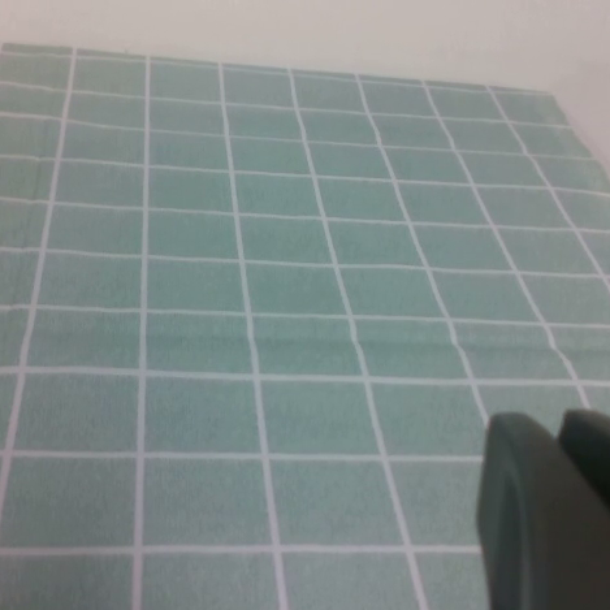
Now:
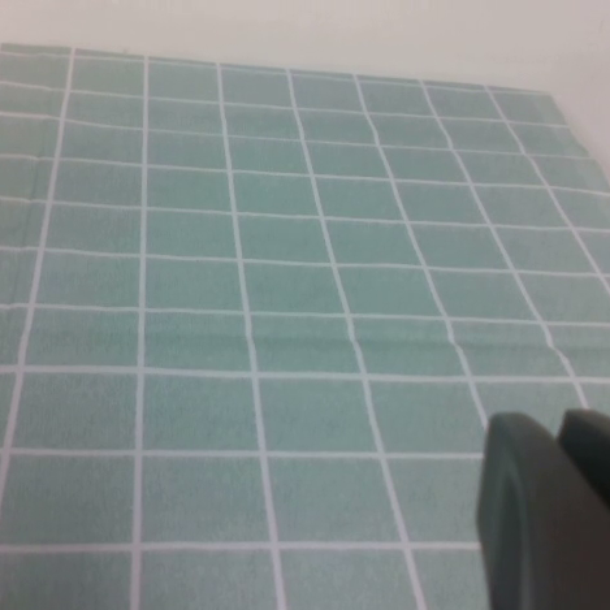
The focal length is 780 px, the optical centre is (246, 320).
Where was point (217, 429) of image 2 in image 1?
[219, 432]
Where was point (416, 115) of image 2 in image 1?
[419, 115]
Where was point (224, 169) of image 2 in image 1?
[226, 170]
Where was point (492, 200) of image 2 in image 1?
[494, 201]
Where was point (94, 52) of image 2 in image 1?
[95, 52]
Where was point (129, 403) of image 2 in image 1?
[131, 405]
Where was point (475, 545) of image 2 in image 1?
[477, 548]
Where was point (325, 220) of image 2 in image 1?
[327, 221]
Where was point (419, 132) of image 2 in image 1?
[421, 132]
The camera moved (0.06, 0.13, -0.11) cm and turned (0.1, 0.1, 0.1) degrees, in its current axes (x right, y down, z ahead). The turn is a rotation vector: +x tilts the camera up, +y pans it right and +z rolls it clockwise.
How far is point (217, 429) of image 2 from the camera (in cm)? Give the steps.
In image 1: (219, 432)
Lens distortion: small
With the camera's turn undone = (219, 432) rotated by (-0.1, -0.1, -0.1) degrees = (218, 433)
Disparity in y = 433 - 429 = 4 px, too small to triangulate
Depth ≈ 35.9 cm
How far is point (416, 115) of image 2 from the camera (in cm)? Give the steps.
In image 1: (419, 115)
Lens distortion: small
With the camera's turn undone = (419, 115) rotated by (-0.1, -0.1, -0.1) degrees = (417, 116)
Disparity in x = 417 - 416 = 1 px, too small to triangulate
Depth ≈ 64.1 cm
